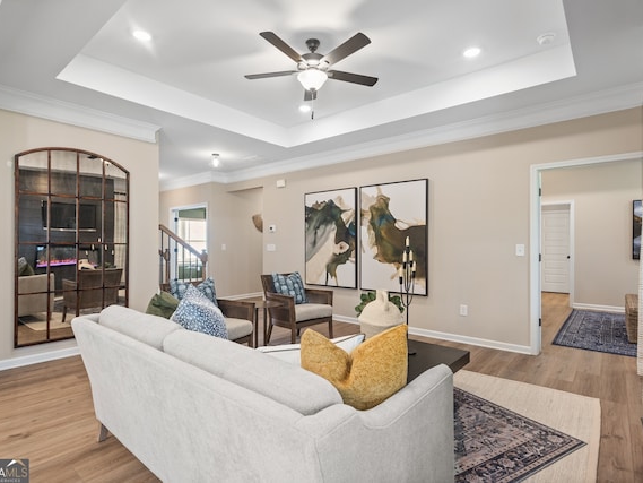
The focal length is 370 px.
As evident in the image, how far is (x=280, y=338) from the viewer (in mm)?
4481

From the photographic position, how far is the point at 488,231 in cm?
409

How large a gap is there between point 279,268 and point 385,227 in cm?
214

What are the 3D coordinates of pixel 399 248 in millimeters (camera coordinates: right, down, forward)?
(978, 84, 4696)

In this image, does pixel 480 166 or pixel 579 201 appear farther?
pixel 579 201

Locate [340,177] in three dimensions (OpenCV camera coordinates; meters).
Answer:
(0.27, -0.93, 5.35)

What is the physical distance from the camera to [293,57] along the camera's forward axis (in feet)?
8.63

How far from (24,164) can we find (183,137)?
178 centimetres

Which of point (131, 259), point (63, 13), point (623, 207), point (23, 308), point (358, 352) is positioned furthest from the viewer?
point (623, 207)

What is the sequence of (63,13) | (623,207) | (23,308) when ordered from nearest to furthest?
(63,13), (23,308), (623,207)

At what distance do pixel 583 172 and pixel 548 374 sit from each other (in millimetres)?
4748

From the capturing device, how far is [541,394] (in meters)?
2.81

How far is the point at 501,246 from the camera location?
401 centimetres

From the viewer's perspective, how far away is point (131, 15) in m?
2.61

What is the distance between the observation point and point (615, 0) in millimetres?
2162

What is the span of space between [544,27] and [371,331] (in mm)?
2617

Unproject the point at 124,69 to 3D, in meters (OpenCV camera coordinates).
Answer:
(-1.83, -1.60, 3.46)

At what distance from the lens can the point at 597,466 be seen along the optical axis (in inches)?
76.0

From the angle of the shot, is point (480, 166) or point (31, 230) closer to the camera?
point (31, 230)

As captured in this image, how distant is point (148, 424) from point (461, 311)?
3.59m

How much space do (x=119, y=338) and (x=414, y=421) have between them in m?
1.24

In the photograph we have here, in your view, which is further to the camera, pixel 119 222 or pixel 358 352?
pixel 119 222

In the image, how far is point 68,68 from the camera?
10.2 ft
